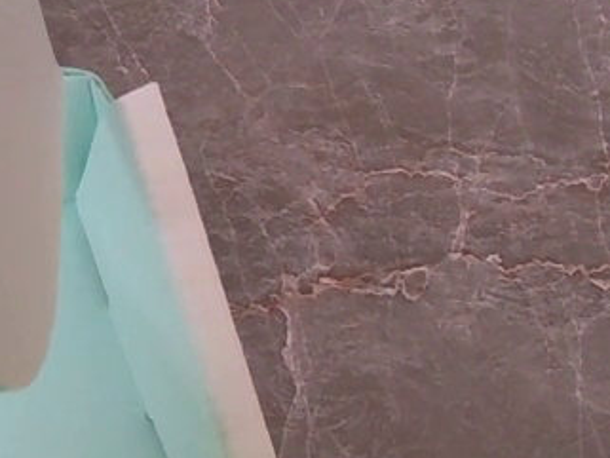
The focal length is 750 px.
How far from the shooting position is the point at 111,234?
0.363 feet

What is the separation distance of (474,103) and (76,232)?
0.253ft

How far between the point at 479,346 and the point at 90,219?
0.231 feet

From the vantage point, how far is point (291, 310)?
0.126 m

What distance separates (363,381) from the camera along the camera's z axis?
126 mm

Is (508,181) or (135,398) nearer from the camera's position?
(135,398)

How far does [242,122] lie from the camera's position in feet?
0.437

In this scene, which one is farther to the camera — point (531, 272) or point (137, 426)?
point (531, 272)

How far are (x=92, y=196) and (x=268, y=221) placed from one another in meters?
0.031

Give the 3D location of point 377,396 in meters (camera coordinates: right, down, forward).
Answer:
(0.012, 0.029, 0.126)

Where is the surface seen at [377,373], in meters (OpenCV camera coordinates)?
(0.012, 0.025, 0.127)

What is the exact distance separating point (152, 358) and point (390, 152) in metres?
0.058

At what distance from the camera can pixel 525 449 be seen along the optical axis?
5.08 inches

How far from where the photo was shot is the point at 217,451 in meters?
0.080

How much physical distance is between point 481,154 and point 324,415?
0.058m

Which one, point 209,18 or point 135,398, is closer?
point 135,398

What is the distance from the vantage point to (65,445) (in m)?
0.111

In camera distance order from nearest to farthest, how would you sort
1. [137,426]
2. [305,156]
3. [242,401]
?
[242,401] < [137,426] < [305,156]

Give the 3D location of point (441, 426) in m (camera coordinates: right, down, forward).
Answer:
(0.024, 0.034, 0.127)

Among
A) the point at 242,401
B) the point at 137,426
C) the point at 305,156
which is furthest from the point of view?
the point at 305,156

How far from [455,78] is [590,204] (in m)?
0.036

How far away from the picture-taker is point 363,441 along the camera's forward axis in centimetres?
12.3

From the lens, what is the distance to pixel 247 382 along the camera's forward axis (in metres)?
0.082
